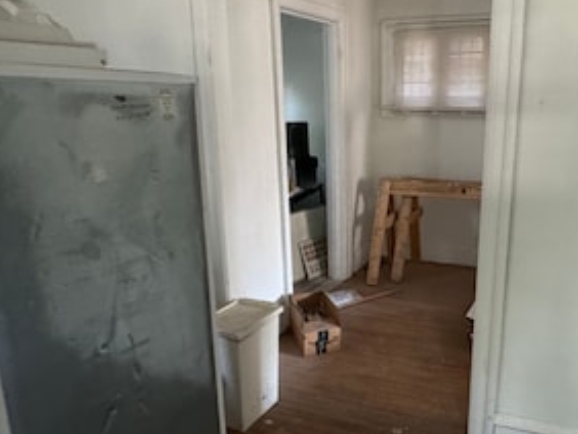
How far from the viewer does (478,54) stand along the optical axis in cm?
401

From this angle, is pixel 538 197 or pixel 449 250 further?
pixel 449 250

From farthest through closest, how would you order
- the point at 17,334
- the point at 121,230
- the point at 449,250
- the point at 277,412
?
the point at 449,250 > the point at 277,412 > the point at 121,230 > the point at 17,334

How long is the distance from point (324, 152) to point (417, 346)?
191cm

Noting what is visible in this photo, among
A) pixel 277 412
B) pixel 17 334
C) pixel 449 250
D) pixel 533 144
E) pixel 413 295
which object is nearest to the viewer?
pixel 17 334

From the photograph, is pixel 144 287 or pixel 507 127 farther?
pixel 507 127

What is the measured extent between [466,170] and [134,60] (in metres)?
2.72

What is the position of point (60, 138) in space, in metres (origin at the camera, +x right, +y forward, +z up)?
(-0.47, 1.23, 0.17)

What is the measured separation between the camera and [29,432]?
121 centimetres

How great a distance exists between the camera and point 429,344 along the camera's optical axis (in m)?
2.98

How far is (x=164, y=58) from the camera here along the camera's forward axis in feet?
8.15

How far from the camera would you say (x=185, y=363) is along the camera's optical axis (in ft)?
5.26

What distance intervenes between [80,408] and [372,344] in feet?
6.58

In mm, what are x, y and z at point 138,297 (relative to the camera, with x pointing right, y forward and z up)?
(-372, 1434, -212)

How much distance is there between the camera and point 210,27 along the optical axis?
92.5 inches

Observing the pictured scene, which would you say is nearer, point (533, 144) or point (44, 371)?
point (44, 371)

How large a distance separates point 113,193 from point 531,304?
4.79 feet

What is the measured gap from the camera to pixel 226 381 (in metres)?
2.35

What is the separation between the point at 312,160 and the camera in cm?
438

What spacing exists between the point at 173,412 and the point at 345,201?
9.05ft

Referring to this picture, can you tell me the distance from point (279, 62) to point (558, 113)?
183cm

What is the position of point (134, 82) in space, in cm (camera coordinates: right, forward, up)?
(-36, 137, 32)

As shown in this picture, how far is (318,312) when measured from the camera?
3332 mm
